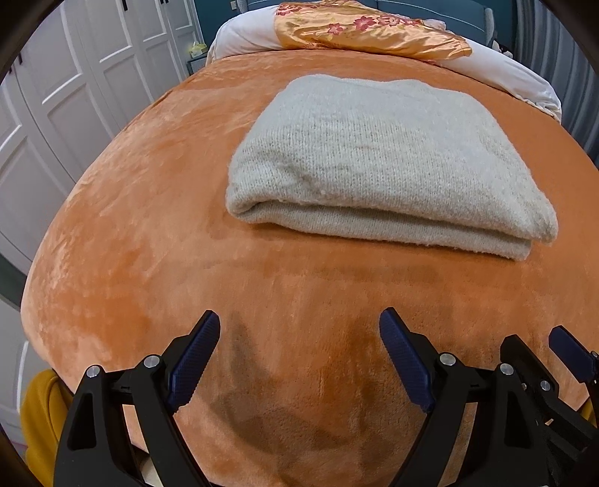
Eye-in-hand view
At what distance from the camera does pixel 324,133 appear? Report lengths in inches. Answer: 4.8 in from the camera.
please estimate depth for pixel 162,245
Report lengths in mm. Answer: Pixel 162,245 sits about 167 mm away.
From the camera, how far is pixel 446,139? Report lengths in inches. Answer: Maybe 4.8 in.
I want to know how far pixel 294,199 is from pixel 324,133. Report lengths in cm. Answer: Around 4.3 cm, point to point.
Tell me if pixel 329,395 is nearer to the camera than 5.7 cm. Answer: no
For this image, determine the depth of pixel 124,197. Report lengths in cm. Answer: The depth is 21.2 cm.
